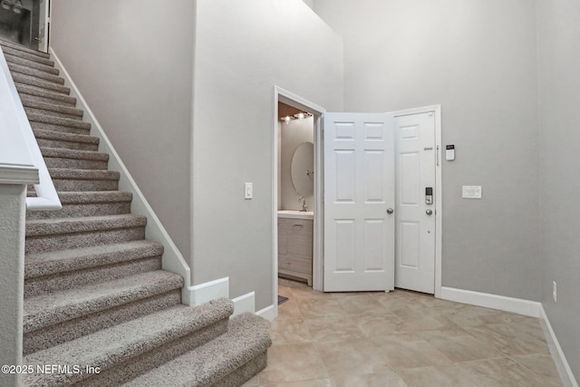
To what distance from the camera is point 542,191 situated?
259cm

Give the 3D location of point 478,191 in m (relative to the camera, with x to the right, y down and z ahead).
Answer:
(1.86, -0.02, 2.95)

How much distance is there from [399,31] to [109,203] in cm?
347

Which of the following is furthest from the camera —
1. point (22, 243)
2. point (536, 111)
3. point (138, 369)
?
point (536, 111)

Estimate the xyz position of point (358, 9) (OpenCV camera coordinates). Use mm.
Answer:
(851, -2289, 3711)

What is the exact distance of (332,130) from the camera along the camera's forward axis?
3330mm

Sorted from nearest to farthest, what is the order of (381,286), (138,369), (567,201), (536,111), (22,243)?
(22,243)
(138,369)
(567,201)
(536,111)
(381,286)

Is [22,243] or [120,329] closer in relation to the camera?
[22,243]

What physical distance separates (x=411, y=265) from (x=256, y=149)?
217cm

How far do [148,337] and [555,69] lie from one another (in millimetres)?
3033

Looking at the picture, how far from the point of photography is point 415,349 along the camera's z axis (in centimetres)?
209

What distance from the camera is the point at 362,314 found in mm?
2707

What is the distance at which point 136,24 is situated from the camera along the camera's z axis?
244cm

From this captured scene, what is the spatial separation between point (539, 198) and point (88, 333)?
3526mm

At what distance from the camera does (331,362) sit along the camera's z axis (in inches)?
75.9

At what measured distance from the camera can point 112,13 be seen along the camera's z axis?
2693mm

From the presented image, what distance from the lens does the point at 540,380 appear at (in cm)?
175

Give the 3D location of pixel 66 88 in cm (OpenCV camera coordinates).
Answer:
(-237, -112, 317)

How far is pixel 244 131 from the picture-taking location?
7.68ft

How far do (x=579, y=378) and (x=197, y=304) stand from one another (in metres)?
2.12

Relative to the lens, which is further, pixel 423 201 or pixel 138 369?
pixel 423 201

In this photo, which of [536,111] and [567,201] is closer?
[567,201]

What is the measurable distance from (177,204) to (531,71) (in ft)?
10.7
